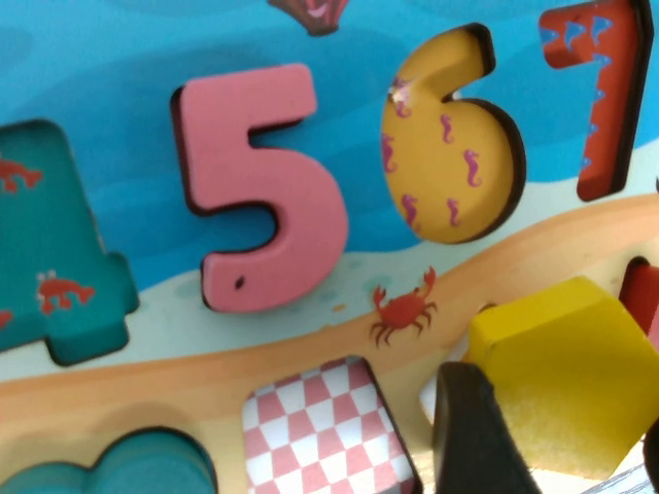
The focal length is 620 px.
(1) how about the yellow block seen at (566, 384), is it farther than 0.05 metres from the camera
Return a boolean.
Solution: true
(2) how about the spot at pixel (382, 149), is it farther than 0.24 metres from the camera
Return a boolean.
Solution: false
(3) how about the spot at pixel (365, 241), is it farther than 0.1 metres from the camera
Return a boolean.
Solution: true
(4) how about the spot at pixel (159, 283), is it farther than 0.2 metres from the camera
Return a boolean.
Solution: false
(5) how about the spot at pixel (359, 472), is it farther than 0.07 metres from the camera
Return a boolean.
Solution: true
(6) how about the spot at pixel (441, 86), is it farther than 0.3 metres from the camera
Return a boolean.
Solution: false
